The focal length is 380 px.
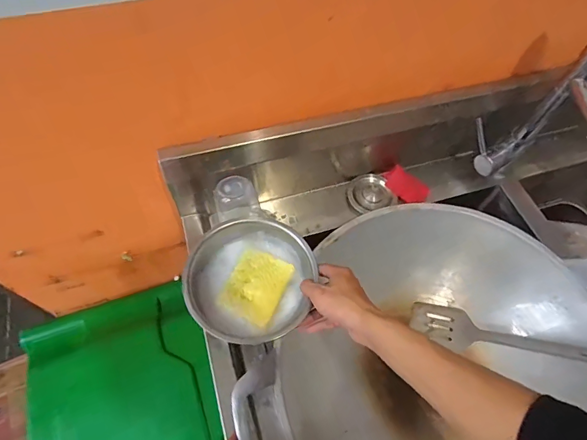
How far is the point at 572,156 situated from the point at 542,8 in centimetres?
32.5

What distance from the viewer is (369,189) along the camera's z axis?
2.187 feet

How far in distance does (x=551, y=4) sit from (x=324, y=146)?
0.41 metres

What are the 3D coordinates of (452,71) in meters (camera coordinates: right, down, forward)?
(0.306, -0.286, 0.727)

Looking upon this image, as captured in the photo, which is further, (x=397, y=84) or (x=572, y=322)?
(x=397, y=84)

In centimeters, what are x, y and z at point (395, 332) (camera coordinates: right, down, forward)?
(10.9, 12.1, 40.5)

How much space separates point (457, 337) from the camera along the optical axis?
0.69 metres

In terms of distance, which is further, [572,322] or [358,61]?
[358,61]

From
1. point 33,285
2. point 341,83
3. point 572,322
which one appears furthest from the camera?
point 341,83

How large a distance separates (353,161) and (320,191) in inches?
3.57

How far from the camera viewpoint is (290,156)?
709 mm

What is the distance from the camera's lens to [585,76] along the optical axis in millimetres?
530

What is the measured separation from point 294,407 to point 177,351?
0.32 metres

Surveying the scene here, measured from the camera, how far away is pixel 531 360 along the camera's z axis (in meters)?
0.62

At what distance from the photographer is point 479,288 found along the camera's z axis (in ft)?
2.26

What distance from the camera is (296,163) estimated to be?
71.2 centimetres

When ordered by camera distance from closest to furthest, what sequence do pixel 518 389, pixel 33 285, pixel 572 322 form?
pixel 518 389 → pixel 572 322 → pixel 33 285

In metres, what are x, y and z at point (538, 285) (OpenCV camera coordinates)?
(0.416, 0.112, 0.641)

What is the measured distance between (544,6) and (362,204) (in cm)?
41.1

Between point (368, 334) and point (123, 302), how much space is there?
647 millimetres

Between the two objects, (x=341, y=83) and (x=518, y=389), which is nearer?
(x=518, y=389)

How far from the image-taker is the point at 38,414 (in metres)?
0.70

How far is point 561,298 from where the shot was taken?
0.62 metres
